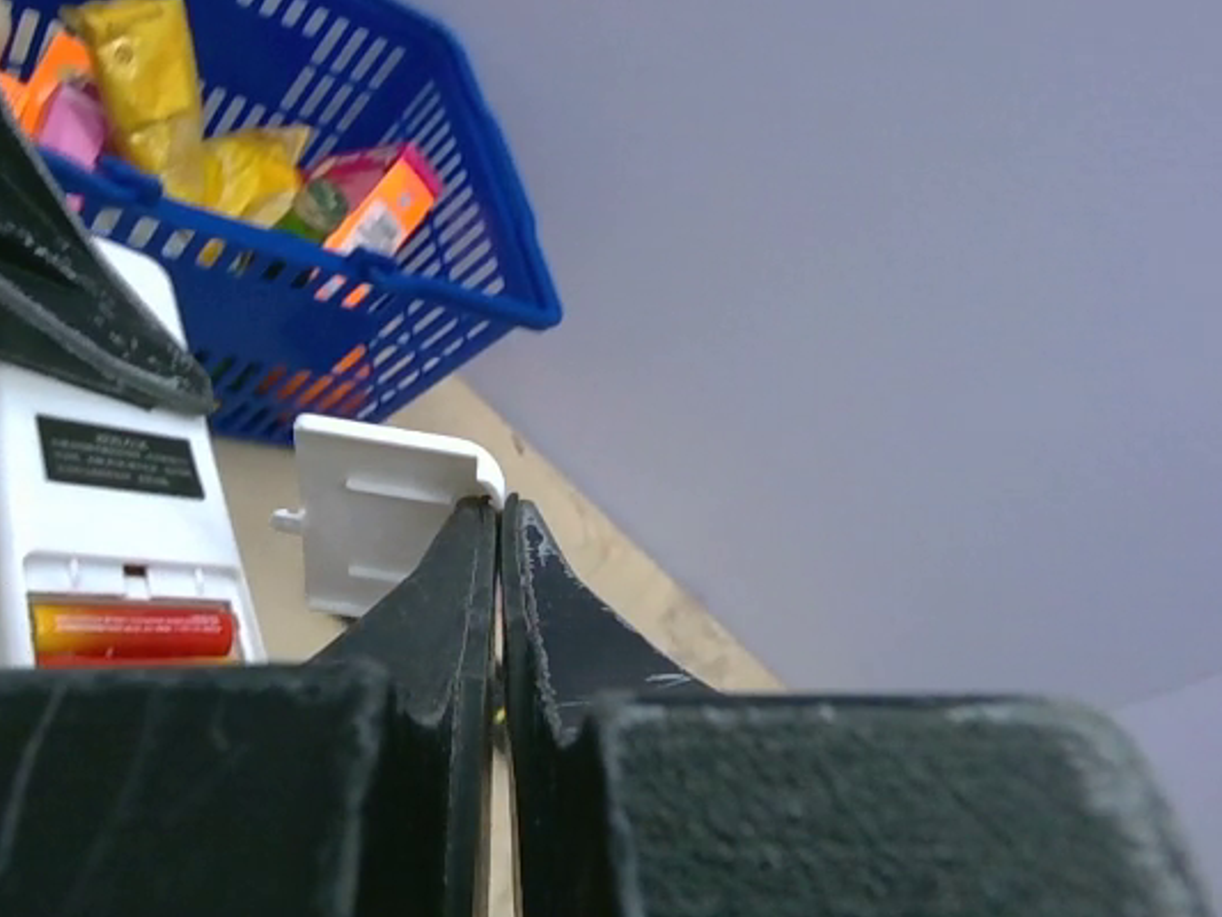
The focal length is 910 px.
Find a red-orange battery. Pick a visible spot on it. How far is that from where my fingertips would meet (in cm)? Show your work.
Where the fingertips would meet: at (498, 516), depth ≈ 14.9 cm
Red-orange battery: at (88, 629), depth ≈ 16.2 cm
Forward = object depth − fingertip depth = 16.2 − 14.9 = 1.3 cm
Right of the fingertips ≈ -7.4 cm
Down from the fingertips ≈ 2.2 cm
Straight-line distance = √(forward² + right² + down²) = √(1.3² + (-7.4)² + 2.2²) = 7.8 cm
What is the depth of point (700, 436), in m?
0.755
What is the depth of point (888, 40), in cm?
57.4
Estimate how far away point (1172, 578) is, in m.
0.675
